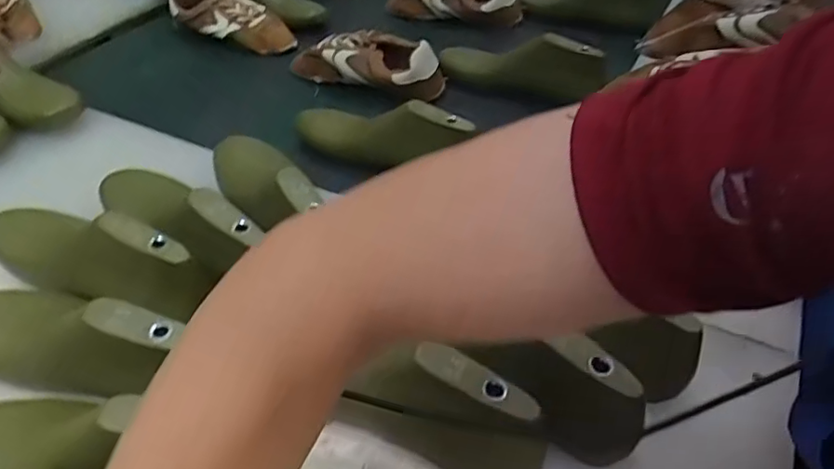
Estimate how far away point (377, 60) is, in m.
0.862
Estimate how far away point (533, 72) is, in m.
0.841
